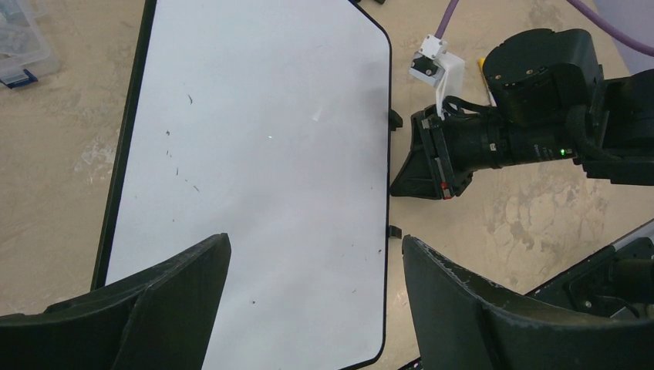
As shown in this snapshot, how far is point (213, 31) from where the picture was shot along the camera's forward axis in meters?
0.252

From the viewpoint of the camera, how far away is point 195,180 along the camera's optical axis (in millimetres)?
233

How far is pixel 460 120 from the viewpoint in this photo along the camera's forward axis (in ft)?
1.113

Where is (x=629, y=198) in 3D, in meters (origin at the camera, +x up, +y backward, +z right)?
(-0.018, -0.565, 0.513)

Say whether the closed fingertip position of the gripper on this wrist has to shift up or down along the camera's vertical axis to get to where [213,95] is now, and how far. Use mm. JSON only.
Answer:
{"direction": "up", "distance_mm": 93}

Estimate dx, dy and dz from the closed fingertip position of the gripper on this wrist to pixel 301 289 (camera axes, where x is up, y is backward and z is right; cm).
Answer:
(-6.7, -15.0, -1.9)

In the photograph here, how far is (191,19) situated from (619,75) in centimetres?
76.2

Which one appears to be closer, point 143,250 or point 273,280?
point 143,250

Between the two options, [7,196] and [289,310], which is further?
[7,196]

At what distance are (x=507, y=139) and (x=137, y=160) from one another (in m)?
0.305

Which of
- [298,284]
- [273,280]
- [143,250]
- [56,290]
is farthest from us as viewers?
[56,290]

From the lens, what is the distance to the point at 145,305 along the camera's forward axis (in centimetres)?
8.0

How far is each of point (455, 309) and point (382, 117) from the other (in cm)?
36.0

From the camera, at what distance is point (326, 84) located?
1.141ft

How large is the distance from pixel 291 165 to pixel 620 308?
542 mm

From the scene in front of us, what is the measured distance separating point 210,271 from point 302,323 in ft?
0.635

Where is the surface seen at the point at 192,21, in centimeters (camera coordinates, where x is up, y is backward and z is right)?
(12.1, -24.0, -10.2)

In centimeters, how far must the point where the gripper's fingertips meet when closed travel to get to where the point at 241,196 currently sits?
12.9

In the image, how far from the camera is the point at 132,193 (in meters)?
0.202

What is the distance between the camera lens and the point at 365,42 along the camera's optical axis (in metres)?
0.411

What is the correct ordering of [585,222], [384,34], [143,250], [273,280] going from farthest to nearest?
[585,222] > [384,34] > [273,280] > [143,250]

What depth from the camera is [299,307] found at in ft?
0.964

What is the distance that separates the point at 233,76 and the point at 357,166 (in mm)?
168

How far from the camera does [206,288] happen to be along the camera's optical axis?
4.72 inches

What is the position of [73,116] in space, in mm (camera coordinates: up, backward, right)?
(80, -365, -288)

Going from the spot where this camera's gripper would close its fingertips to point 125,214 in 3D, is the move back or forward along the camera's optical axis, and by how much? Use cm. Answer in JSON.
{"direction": "forward", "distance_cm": 5.0}

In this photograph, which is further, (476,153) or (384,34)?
(384,34)
